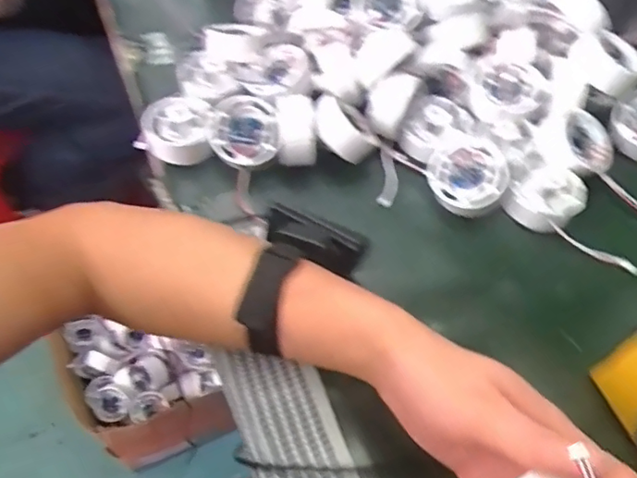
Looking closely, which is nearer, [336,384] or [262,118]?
[336,384]

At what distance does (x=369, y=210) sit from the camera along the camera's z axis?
45.9 centimetres

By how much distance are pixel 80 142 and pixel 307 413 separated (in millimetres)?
688

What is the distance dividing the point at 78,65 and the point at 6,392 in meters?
0.617

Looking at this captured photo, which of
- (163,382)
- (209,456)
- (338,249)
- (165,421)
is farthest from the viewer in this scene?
(209,456)

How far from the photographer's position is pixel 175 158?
466mm

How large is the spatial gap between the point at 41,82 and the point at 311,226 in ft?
2.160

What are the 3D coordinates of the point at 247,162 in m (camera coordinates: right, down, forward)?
(-0.057, -0.061, 0.455)

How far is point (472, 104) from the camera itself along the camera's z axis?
1.591 ft

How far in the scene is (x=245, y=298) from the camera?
0.330 m

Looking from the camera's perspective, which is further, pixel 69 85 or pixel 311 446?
pixel 69 85

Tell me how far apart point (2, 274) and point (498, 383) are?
281mm

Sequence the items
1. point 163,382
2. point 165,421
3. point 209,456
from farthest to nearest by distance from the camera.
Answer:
1. point 209,456
2. point 163,382
3. point 165,421

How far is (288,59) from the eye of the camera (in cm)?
49.6

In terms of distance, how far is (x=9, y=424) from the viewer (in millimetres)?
1049

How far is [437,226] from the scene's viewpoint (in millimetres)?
453

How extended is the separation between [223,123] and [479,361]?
0.277m

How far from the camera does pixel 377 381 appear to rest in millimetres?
321

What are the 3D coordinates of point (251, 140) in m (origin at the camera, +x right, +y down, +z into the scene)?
(-0.053, -0.079, 0.458)

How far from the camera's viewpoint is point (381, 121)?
463mm

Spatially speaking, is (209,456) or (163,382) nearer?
(163,382)

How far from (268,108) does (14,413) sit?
2.955 feet

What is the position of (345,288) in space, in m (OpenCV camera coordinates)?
(0.016, 0.029, 0.338)
